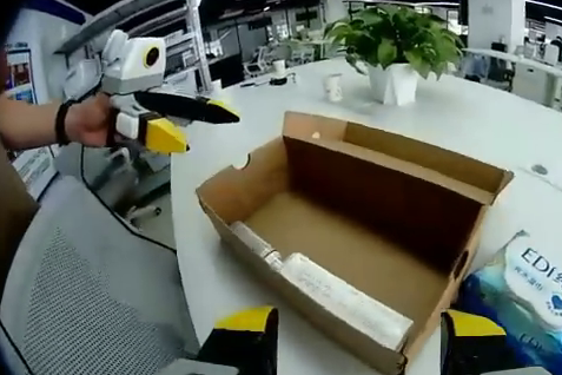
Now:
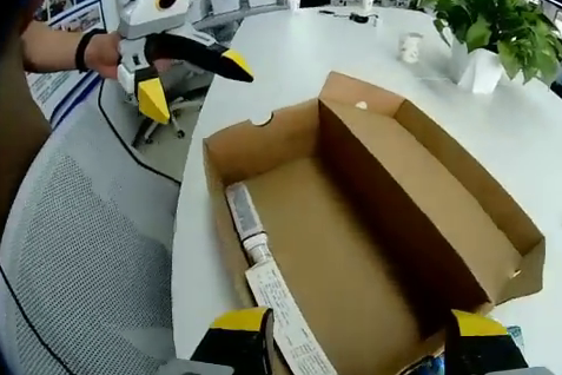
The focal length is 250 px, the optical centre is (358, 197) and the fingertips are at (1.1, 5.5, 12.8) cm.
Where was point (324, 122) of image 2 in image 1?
[294, 154]
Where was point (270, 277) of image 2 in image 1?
[302, 264]
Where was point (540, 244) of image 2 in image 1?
[503, 177]
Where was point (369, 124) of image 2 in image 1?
[330, 144]
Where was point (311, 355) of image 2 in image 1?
[369, 307]
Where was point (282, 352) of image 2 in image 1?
[341, 318]
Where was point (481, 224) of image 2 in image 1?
[450, 180]
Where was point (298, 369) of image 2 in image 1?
[363, 325]
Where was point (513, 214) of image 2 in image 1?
[473, 167]
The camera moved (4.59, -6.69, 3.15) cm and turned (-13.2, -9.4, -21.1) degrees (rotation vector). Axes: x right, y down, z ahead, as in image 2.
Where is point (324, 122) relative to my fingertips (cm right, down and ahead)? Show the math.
In image 1: (294, 154)
Lens distortion: small
Corrected for the turn = (294, 154) rotated by (13.2, 9.4, 21.1) degrees = (364, 80)
Parallax in y = 80 − 122 = -42 px
Pixels from centre = 80 − 197 = -117 px
Depth = (focal length × move down − pixels from centre × move ahead) ÷ parallax = (250 × (-6.69) − (-117) × 3.15) ÷ (-42) = (-1672.5 − (-368.55)) ÷ (-42) = -1303.95 ÷ (-42) = 31.0 cm
Right of the camera ≈ -4.4 cm
Down from the camera ≈ -9.7 cm
Offset = (right, down, depth) − fingertips = (-4.4, -9.7, 31.0) − (1.1, 5.5, 12.8) = (-5.5, -15.2, 18.2) cm
Between the fingers? no
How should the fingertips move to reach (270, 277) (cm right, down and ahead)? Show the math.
In image 1: (302, 264)
Lens distortion: small
Corrected for the turn = (302, 264) rotated by (13.2, 9.4, 21.1) degrees = (335, 189)
Parallax in y = 189 − 277 = -88 px
Pixels from centre = 189 − 197 = -8 px
Depth = (focal length × move down − pixels from centre × move ahead) ÷ parallax = (250 × (-6.69) − (-8) × 3.15) ÷ (-88) = (-1672.5 − (-25.2)) ÷ (-88) = -1647.3 ÷ (-88) = 18.7 cm
Right of the camera ≈ -7.1 cm
Down from the camera ≈ 6.5 cm
Offset = (right, down, depth) − fingertips = (-7.1, 6.5, 18.7) − (1.1, 5.5, 12.8) = (-8.2, 1.0, 5.9) cm
Between the fingers? no
